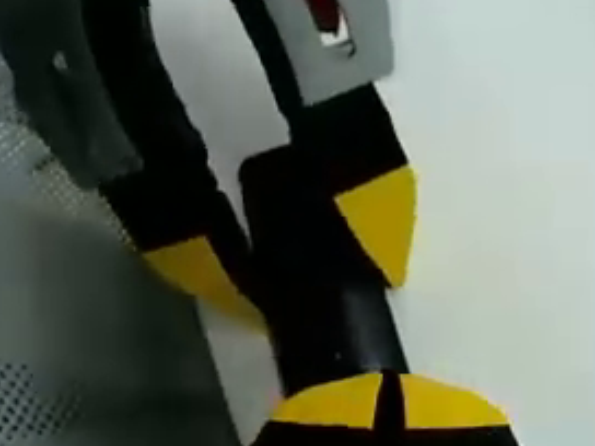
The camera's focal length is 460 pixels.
The surface at (121, 178) lies at roughly 0.110 m from the camera.
From the lens, the surface at (25, 51) is about 0.089 m away.
The z-distance from the camera to the surface at (569, 300) is 0.129 m.
Relative to the camera, the surface at (447, 173) sits at a depth of 0.153 m.
The distance between the lens and the surface at (558, 136) is 0.142 m.
The 3D distance between the surface at (357, 326) and the surface at (447, 173) comes to 0.062 m.
In camera coordinates, the surface at (593, 110) has a depth of 0.139 m.
The surface at (357, 326) sits 0.135 m from the camera.
